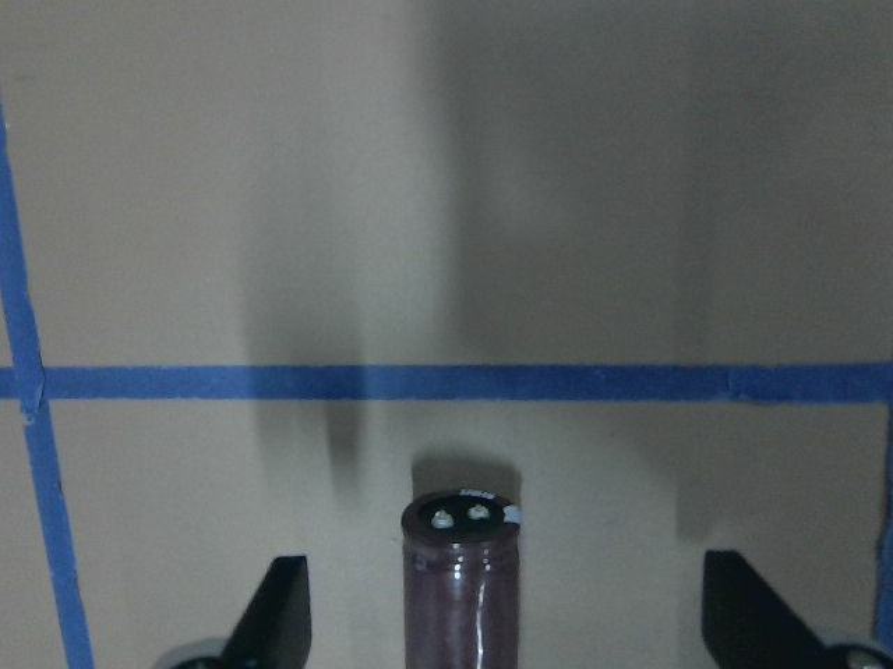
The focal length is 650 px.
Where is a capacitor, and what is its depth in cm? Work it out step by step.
Location: (461, 533)
Edges: (405, 579), (518, 579)
Span in pixels = 518 - 405 = 113 px
Actual span ≈ 2.8 cm
Distance from the camera = focal length × actual span / span in pixels = 650 × 2.8 / 113 = 16.1 cm
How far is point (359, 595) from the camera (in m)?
0.19
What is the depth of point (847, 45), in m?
0.15
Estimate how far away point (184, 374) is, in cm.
18.5
